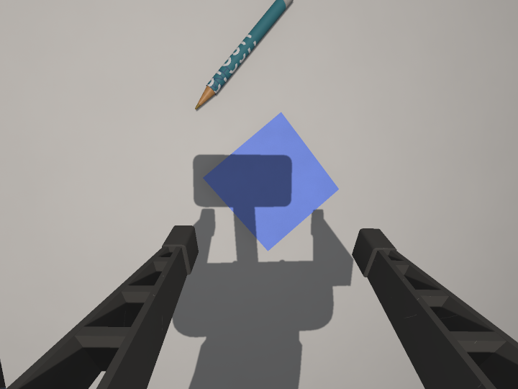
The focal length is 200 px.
- the pen offset left or right of the gripper: 2.1 cm to the left
- in-plane offset from the tool axis to the spot at [288, 13]: 1.6 cm to the right / 12.6 cm up
- lateral correction for the spot at [514, 173]: Right
- offset from gripper axis to the spot at [86, 308]: 16.3 cm to the left / 10.5 cm down
- the pen forward separation from the fingertips along the approach axis: 12.3 cm
- approach-axis distance from the fingertips to the spot at [86, 308]: 3.0 cm
